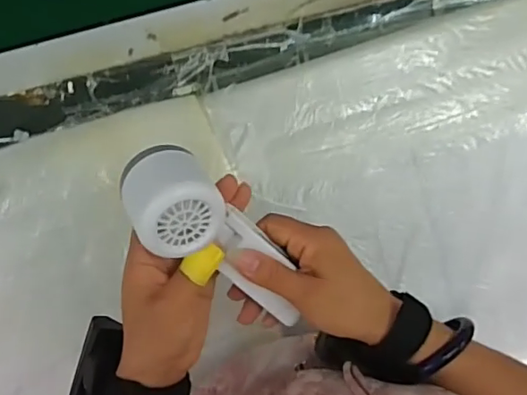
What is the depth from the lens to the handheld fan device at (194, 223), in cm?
37.5
